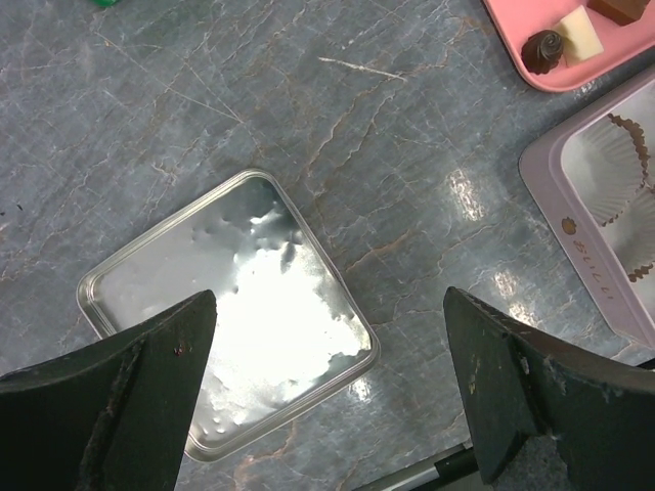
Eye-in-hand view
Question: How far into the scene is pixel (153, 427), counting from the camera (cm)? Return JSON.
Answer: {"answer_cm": 9.7}

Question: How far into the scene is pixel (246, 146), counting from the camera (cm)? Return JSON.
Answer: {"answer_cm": 30.8}

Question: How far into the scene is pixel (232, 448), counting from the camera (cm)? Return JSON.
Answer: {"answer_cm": 33.8}

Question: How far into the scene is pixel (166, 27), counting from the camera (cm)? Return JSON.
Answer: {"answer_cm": 29.8}

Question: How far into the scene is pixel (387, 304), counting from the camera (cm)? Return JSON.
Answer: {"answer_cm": 32.3}

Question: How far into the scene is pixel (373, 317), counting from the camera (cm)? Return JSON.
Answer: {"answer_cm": 32.4}

